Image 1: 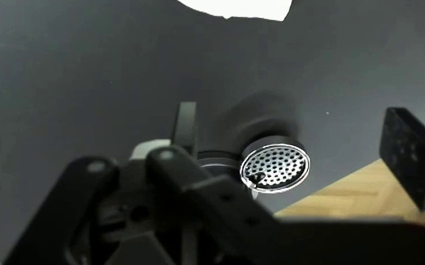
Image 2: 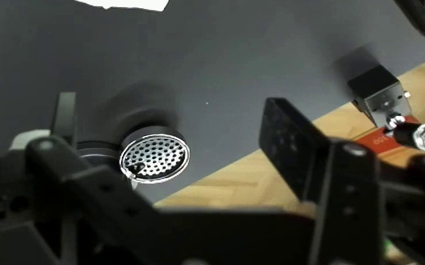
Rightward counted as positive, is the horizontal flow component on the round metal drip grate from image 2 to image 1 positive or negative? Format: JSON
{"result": "positive"}
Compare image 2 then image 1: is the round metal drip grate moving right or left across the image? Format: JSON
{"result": "right"}
